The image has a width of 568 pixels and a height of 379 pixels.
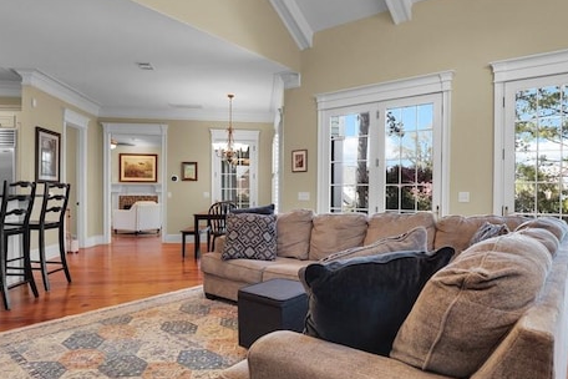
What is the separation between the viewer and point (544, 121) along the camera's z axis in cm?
379

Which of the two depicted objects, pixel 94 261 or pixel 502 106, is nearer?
pixel 502 106

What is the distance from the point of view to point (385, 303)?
1.11 metres

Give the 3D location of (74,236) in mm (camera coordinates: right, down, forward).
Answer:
(-3820, 867, 7538)

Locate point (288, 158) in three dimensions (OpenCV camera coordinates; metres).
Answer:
(0.08, -0.46, 5.93)

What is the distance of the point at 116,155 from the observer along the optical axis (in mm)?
11361

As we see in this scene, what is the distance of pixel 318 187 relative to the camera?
18.1 feet

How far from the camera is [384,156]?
16.2 ft

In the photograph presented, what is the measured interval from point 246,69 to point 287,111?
85cm

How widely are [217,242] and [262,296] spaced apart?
5.11 feet

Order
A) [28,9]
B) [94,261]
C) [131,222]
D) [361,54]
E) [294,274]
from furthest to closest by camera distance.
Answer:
[131,222] > [94,261] > [361,54] > [28,9] > [294,274]

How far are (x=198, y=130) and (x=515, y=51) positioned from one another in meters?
6.15

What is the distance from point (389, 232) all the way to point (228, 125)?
5.87 m

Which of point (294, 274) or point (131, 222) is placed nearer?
point (294, 274)

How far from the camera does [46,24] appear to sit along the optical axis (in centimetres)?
427

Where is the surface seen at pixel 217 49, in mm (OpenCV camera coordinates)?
(-786, -1690, 4860)

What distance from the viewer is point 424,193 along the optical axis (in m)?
4.59

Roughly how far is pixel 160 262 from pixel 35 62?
3.14m

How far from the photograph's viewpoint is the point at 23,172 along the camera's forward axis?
5.83 meters

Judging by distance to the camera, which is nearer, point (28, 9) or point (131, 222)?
point (28, 9)

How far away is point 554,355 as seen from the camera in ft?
2.35

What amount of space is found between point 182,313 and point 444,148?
326cm

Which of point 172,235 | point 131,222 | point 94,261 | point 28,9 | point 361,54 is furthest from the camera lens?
point 131,222
